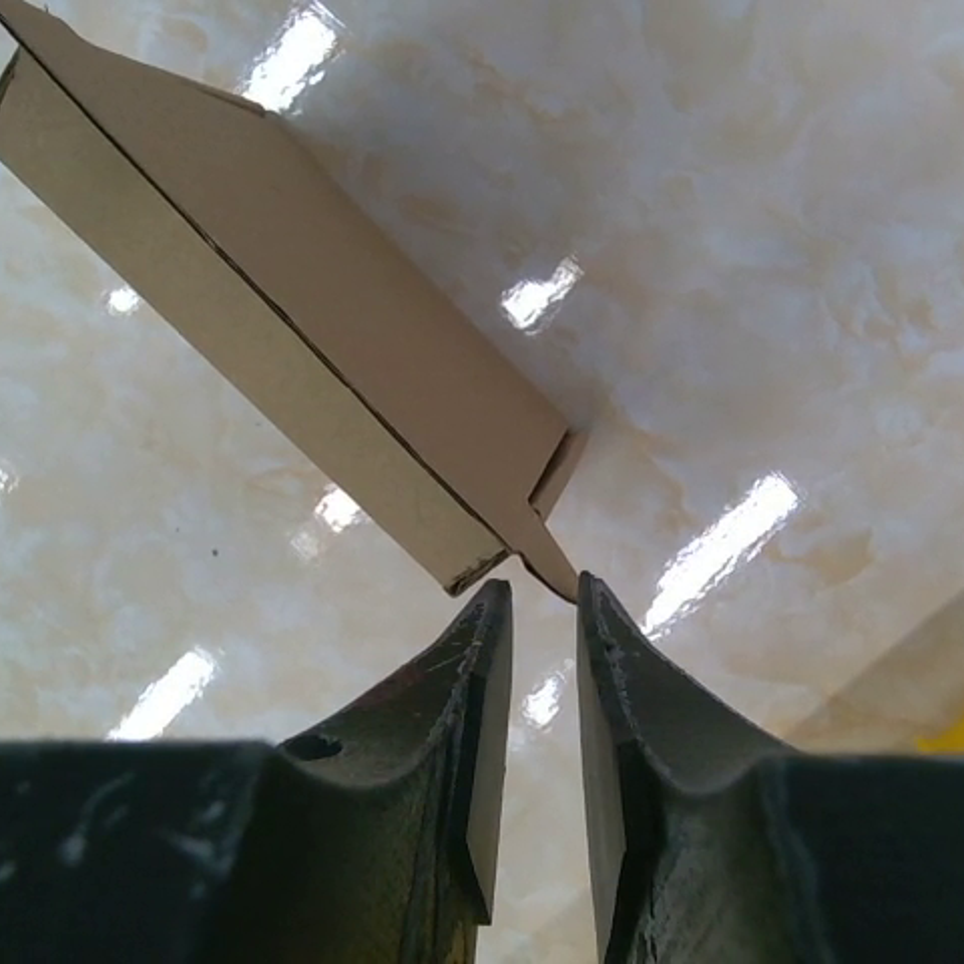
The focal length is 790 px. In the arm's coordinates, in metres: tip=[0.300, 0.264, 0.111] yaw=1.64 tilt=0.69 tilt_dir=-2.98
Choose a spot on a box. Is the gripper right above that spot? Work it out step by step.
Box: at (187, 185)
Going straight down, the gripper lands at: (571, 495)
Error right in the image ≈ -0.071 m
Error up in the image ≈ 0.076 m
Image right, in the arm's axes = (cos(yaw), sin(yaw)) = (cos(1.64), sin(1.64)) = (-0.069, 0.998)
Image up, in the arm's axes = (-sin(yaw), cos(yaw)) = (-0.998, -0.069)
Move = error right × image right + error up × image up = -0.071 × (-0.069, 0.998) + 0.076 × (-0.998, -0.069) = (-0.071, -0.076) m
New position = tip + move = (0.300, 0.264) + (-0.071, -0.076) = (0.229, 0.188) m
Length of the move = √((-0.071)² + (-0.076)²) = 0.104 m
Lined up (within 0.02 m)? 0.104 ≥ 0.02, so no
